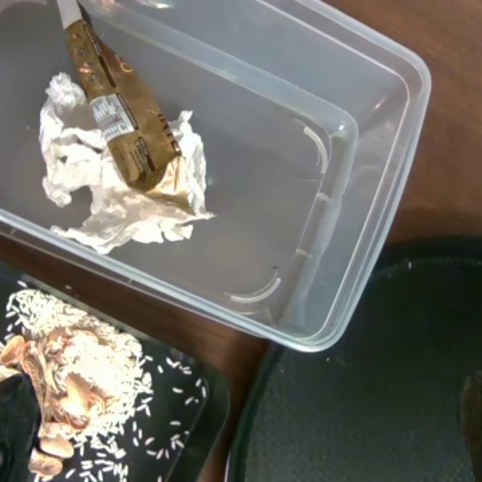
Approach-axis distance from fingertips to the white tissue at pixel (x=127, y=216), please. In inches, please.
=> Estimated 6.8 in.
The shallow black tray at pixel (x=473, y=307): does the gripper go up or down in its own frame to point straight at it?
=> It's down.
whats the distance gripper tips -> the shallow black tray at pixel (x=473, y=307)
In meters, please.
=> 0.307 m from the fingertips.
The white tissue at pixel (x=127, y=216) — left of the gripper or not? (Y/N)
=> Y.
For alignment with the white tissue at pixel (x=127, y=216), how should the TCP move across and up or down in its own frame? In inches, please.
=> It's 3.0 in to the left and 1.2 in down.
